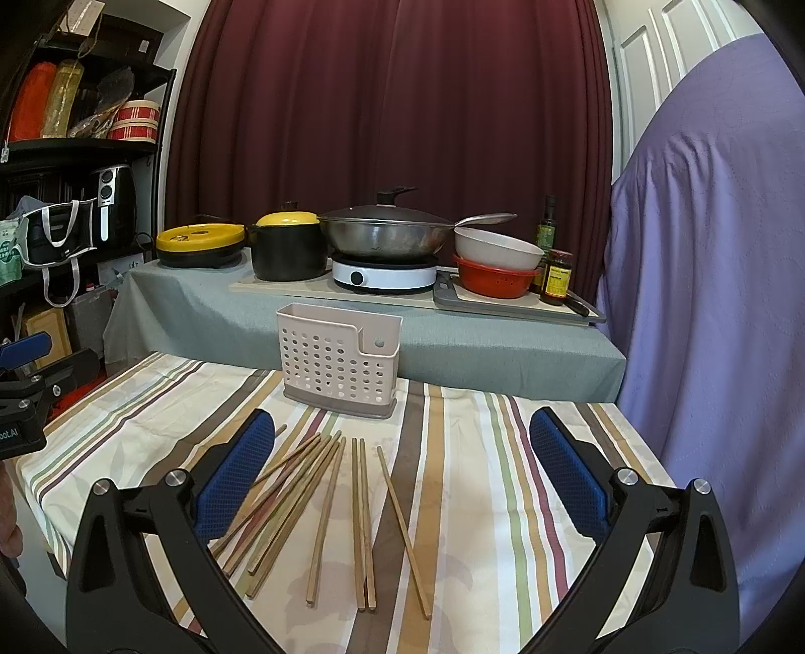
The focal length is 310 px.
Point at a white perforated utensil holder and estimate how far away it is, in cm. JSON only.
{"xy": [339, 357], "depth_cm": 43.1}
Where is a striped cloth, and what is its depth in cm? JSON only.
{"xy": [498, 548], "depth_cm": 24.4}
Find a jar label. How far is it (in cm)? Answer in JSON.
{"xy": [557, 282], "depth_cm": 66.1}
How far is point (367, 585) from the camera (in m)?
0.200
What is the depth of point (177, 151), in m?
0.895
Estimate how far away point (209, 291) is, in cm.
65.1
